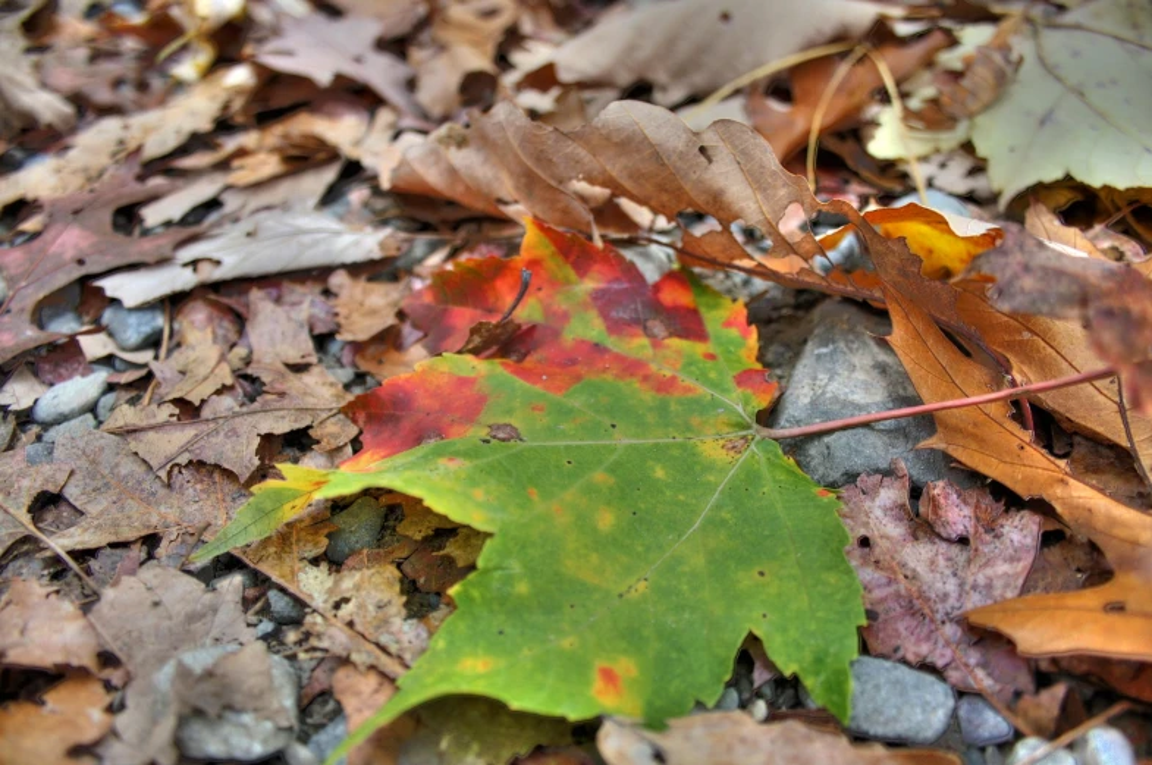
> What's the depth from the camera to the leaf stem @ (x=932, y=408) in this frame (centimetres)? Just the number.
15.7
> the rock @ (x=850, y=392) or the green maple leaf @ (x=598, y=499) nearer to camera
green maple leaf
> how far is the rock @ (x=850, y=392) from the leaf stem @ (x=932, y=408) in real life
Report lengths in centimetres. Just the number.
2.2
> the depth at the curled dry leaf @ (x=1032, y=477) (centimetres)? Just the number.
15.5
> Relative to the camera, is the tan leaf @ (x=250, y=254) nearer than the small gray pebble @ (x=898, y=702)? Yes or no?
No.
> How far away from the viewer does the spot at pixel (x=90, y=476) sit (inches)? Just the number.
6.9
